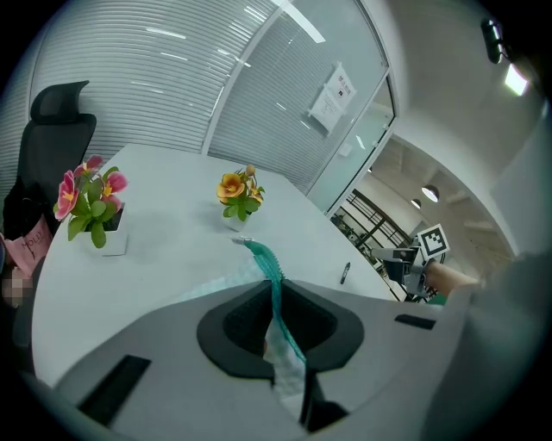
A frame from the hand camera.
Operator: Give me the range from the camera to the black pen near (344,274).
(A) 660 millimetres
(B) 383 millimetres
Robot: (B)
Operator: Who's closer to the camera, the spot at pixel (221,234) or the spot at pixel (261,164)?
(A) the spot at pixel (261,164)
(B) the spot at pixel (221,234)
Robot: (B)
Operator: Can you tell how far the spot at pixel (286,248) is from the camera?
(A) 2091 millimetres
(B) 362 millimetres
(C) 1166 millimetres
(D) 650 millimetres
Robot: (B)
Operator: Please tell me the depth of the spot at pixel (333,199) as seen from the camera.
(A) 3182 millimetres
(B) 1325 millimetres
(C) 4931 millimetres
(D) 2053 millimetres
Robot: (D)
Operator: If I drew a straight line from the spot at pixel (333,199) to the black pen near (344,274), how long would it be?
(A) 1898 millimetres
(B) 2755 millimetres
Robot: (A)
